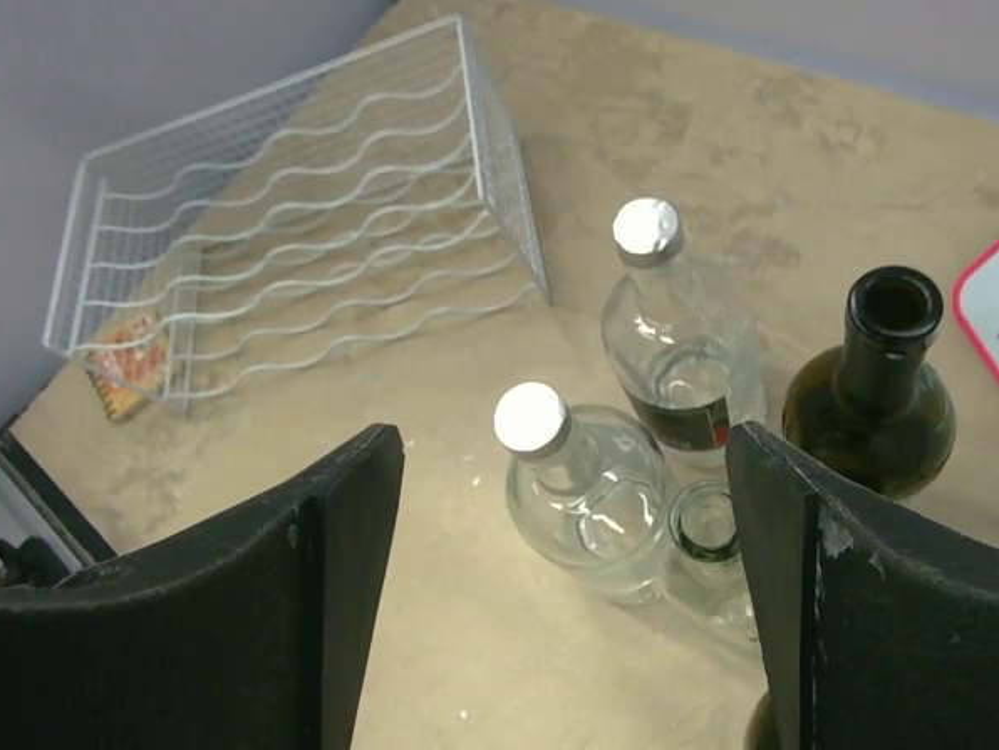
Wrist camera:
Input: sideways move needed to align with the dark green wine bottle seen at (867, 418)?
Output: 4.8 inches to the right
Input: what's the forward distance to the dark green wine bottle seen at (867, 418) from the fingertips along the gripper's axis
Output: ~3.3 inches
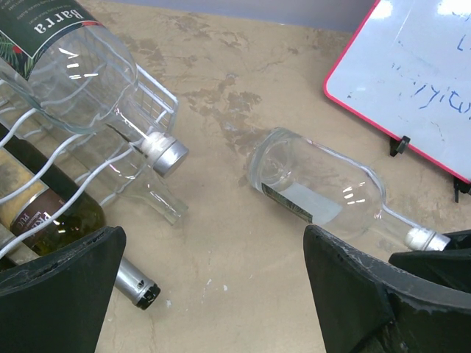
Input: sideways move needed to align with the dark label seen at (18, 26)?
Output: 5.6 inches to the left
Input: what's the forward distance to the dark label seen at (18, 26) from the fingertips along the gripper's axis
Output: ~6.0 inches
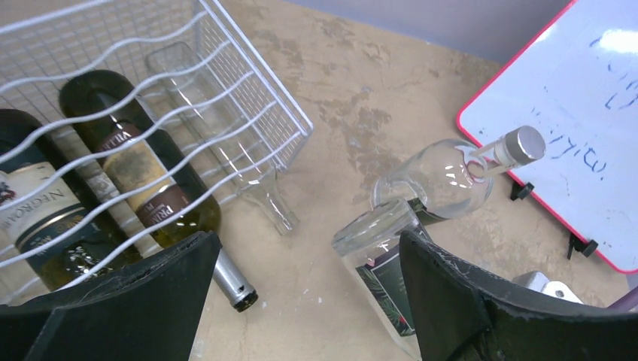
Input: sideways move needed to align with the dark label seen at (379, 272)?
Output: 2.4 inches to the right
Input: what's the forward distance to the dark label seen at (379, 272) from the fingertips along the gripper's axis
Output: ~2.5 inches
